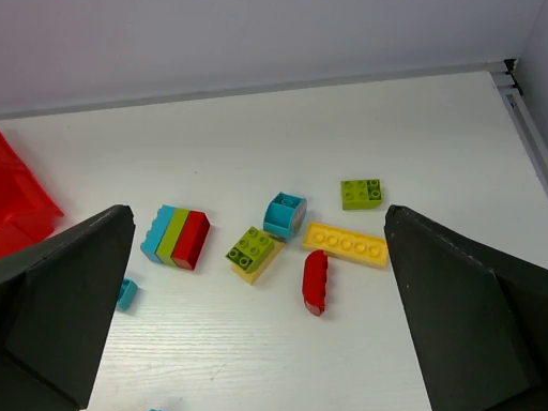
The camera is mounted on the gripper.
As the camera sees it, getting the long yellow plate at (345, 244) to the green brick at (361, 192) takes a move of 2 centimeters to the right, 6 centimeters up and 2 centimeters forward.
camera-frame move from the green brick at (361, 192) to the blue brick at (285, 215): 9 centimeters to the left, 2 centimeters down and 3 centimeters back
